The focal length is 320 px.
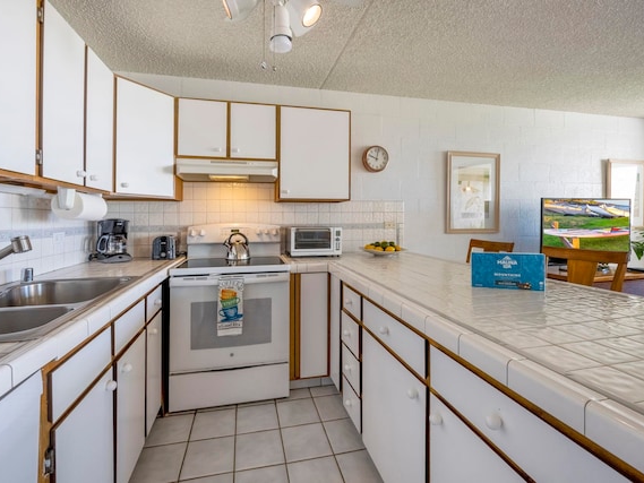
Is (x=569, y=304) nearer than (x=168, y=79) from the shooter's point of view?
Yes

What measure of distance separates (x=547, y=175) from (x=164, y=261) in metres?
3.88

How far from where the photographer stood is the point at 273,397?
6.92ft

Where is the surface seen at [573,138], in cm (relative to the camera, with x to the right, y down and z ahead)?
(275, -113, 358)

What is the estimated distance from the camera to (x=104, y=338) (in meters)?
1.10

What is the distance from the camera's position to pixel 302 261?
7.52 ft

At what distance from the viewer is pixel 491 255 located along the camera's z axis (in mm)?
1312

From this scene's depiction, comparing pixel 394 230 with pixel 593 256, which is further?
pixel 394 230

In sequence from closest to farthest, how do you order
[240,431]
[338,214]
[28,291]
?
1. [28,291]
2. [240,431]
3. [338,214]

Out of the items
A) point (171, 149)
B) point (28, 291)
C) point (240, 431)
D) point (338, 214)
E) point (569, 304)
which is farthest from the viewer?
point (338, 214)

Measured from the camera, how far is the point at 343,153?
8.38 ft

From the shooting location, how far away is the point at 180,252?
2.55 meters

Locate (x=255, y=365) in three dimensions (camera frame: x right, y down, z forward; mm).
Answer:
(-444, 819, 2066)

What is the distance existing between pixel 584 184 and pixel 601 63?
5.06 ft

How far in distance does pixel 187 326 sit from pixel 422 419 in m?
1.48

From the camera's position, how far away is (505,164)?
3387 mm

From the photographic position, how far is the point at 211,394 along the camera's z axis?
200 centimetres

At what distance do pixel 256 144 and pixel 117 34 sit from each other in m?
1.09

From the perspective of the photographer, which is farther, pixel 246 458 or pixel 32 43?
pixel 246 458

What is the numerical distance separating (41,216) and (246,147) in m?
1.31

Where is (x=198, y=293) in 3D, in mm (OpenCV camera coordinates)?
(-784, 329, 1970)

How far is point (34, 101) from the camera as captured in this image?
1.13 meters

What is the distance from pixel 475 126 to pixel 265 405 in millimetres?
3209
